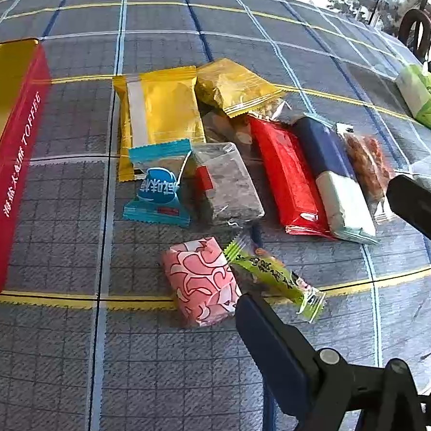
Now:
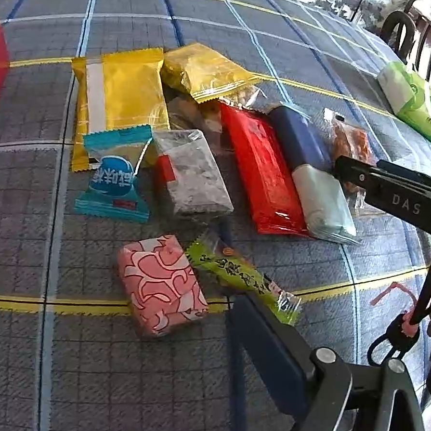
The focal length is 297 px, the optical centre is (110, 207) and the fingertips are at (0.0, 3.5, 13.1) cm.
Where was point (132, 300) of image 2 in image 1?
[177, 295]
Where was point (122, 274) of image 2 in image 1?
[168, 272]
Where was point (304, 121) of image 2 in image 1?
[326, 130]
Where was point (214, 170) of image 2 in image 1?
[246, 179]
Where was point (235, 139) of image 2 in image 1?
[264, 150]
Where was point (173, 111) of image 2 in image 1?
[207, 125]
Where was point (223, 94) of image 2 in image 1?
[252, 108]
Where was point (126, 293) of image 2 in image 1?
[172, 289]
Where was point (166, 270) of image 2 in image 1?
[207, 268]
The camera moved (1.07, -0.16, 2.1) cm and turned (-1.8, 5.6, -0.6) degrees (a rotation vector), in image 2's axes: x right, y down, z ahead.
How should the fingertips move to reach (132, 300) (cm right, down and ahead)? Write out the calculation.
In image 1: (177, 295)
Lens distortion: small
With the camera's turn undone = (177, 295) rotated by (1.8, -5.6, 0.6) degrees = (146, 284)
Shift in y = 284 − 300 = -16 px
Pixels from centre = 284 − 207 = 77 px
Depth = (focal length × move down − pixels from centre × move ahead) / shift = (297 × (-0.16) − 77 × 2.1) / (-16) = (-47.52 − 161.7) / (-16) = -209.22 / (-16) = 13.1 cm
Right of the camera = (x − centre x) × depth / focal length = (132 − 110) × 13.1 / 297 = 1.0 cm
Down from the camera = (y − centre y) × depth / focal length = (300 − 207) × 13.1 / 297 = 4.1 cm
From the fingertips = (right, down, depth) − fingertips = (1.0, 4.1, 13.1) − (0.0, 3.5, 13.1) = (1.0, 0.6, 0.0) cm
Between the fingers? yes
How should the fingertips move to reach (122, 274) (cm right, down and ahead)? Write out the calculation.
In image 1: (168, 272)
Lens distortion: too large to triangulate
Depth ≈ 14.7 cm
Right of the camera = (x − centre x) × depth / focal length = (122 − 110) × 14.7 / 297 = 0.6 cm
Down from the camera = (y − centre y) × depth / focal length = (274 − 207) × 14.7 / 297 = 3.3 cm
From the fingertips = (right, down, depth) − fingertips = (0.6, 3.3, 14.7) − (0.0, 3.5, 13.1) = (0.6, -0.2, 1.6) cm
Between the fingers? no
